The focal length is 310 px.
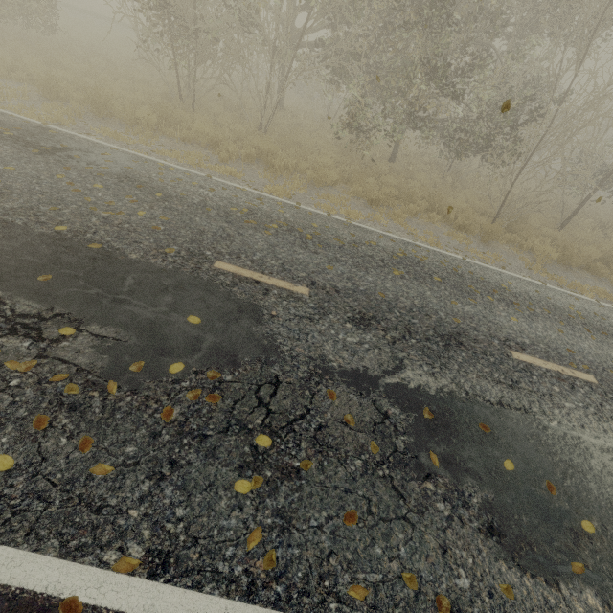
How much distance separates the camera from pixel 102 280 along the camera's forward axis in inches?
152

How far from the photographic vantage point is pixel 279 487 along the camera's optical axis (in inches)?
105

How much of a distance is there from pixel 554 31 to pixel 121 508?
16.2 meters

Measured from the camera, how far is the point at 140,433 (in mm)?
2695

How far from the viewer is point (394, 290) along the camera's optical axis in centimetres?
554

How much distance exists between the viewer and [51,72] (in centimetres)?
1036

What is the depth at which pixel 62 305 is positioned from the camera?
3.44 m

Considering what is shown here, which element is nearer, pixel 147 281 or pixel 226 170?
pixel 147 281

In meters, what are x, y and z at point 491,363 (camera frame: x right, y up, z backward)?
(2.83, -0.87, -4.68)

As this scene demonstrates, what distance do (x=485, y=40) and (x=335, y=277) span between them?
532 inches

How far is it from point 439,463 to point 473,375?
1634 millimetres

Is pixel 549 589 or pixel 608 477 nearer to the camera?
pixel 549 589

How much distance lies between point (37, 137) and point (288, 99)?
18267 millimetres

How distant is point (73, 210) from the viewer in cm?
479

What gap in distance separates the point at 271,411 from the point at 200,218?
401cm

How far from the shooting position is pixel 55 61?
11.2 metres

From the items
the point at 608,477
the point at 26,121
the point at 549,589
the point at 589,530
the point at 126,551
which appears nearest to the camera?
the point at 126,551

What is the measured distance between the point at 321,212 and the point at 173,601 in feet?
23.9

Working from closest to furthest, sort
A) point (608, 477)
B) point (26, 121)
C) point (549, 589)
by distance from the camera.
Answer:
point (549, 589), point (608, 477), point (26, 121)

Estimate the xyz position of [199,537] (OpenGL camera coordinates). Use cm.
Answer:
(-80, -173, -230)

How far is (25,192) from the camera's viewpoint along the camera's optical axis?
190 inches

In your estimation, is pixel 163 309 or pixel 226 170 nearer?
pixel 163 309

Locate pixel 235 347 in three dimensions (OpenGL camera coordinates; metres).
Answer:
(-0.84, -0.48, -3.63)
